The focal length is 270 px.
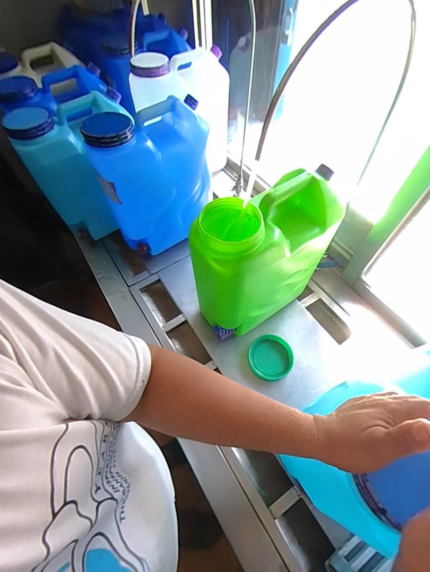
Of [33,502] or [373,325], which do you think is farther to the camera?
[373,325]

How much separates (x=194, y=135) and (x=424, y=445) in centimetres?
75.6

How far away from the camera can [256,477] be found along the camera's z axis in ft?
2.117

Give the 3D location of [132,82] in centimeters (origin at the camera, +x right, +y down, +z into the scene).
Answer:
(-25.0, -61.5, 80.7)

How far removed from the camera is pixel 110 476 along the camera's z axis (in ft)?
0.919

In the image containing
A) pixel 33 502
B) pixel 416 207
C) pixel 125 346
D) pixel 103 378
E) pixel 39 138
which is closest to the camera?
pixel 33 502

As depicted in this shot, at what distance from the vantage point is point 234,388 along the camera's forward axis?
0.322 meters

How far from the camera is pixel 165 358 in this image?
0.327 m

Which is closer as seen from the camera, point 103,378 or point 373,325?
point 103,378

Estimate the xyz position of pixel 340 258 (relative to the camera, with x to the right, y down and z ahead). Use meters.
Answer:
(0.388, -0.086, 0.826)

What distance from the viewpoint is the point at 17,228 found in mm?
1579

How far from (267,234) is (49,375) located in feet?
1.273

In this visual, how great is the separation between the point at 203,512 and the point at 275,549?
0.577 m

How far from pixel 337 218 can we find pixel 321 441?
0.423 metres

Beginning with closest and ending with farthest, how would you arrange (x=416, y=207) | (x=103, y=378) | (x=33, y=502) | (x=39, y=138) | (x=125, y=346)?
(x=33, y=502)
(x=103, y=378)
(x=125, y=346)
(x=416, y=207)
(x=39, y=138)

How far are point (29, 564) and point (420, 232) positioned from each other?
1.027 m

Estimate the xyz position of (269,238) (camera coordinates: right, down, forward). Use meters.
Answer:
(0.099, -0.086, 0.483)

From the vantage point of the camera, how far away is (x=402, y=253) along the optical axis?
0.841 m

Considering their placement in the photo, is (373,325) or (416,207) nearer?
(416,207)

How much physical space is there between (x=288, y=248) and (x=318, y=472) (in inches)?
17.92

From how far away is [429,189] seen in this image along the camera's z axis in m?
0.545

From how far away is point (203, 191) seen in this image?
2.662ft

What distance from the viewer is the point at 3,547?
0.516 ft
